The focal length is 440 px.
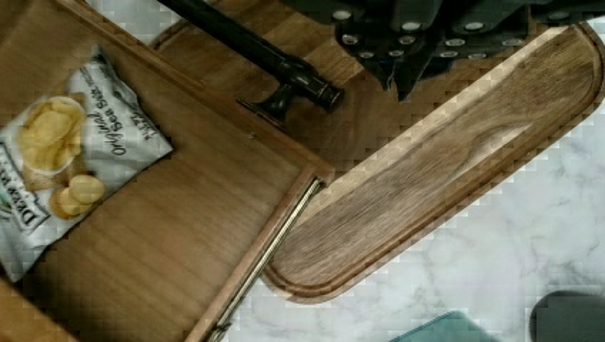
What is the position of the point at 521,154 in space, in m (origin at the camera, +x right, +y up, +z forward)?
(0.200, 0.011, 0.416)

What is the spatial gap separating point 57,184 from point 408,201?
31.2 centimetres

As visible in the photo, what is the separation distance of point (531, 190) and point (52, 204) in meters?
0.435

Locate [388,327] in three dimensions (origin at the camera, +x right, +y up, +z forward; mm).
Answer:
(76, -154, 422)

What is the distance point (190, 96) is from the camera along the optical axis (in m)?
0.416

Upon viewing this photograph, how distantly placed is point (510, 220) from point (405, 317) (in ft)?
0.447

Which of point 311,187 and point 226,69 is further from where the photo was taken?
point 226,69

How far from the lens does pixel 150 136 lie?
1.253ft

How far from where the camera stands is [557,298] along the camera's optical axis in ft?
1.332

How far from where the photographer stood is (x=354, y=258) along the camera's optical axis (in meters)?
0.414

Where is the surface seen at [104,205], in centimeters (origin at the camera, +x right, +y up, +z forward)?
(-19.1, -3.7, 41.3)

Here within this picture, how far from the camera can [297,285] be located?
41.4cm

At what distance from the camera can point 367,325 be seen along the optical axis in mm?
423

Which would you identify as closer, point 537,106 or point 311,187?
point 311,187

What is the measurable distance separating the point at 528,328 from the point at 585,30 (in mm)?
287

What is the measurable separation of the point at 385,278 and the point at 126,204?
25.6cm

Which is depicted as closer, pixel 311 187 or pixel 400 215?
pixel 311 187

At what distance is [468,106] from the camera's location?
0.423m

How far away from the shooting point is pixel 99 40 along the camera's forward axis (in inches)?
16.67

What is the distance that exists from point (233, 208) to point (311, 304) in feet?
0.396

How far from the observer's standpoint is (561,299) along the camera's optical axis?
0.395m
